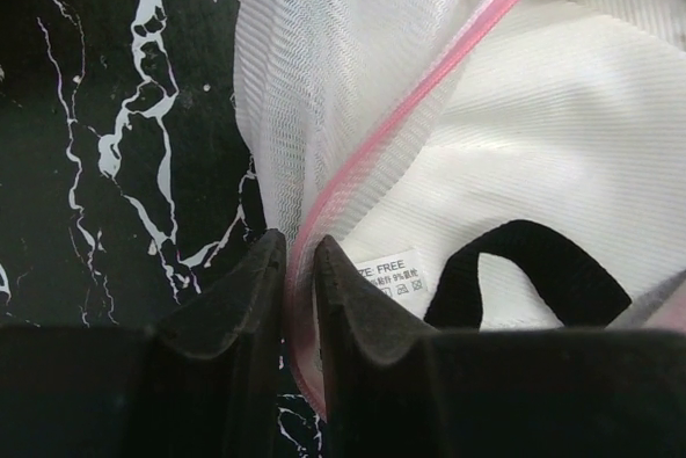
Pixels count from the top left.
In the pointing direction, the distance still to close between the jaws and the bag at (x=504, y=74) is 4.5 centimetres.
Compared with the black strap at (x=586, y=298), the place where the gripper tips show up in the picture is higher.
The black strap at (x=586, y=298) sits 9.5 centimetres from the gripper's fingertips.
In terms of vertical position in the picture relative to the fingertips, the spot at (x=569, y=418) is further down.
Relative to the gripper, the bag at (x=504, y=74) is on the right.
